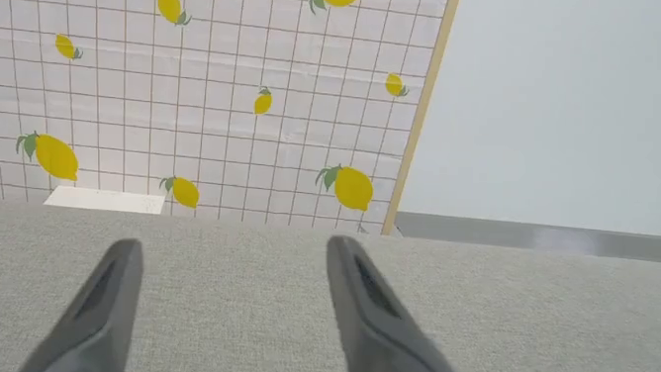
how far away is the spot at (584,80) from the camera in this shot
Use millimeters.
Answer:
The camera is 1226 millimeters from the spot at (584,80).
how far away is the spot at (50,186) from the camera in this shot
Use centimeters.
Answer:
90.2 centimeters or so.
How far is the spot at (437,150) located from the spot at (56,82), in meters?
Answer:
Around 0.850 meters, point to point.
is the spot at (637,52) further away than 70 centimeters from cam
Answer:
yes
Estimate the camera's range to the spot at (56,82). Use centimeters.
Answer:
82.4 centimeters, roughly.
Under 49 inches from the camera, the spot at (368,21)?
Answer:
yes
